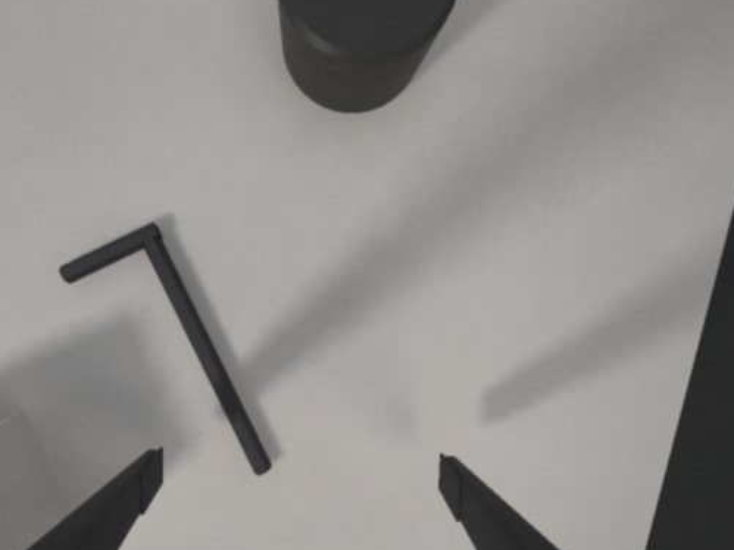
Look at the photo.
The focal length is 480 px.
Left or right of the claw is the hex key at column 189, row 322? left
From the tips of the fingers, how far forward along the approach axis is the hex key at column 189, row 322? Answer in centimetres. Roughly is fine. 1cm
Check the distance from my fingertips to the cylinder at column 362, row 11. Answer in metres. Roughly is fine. 0.10m
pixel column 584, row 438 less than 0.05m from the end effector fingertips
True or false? false
